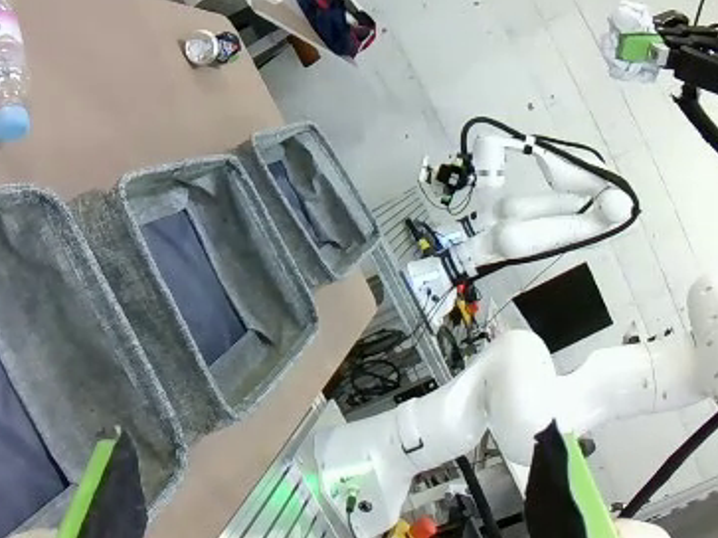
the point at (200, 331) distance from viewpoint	71 cm
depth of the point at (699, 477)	395 cm
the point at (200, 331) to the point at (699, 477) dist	414 cm
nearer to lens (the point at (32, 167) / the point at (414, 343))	The point at (32, 167)
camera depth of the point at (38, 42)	65 cm
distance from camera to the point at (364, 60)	390 cm
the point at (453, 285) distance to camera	231 cm
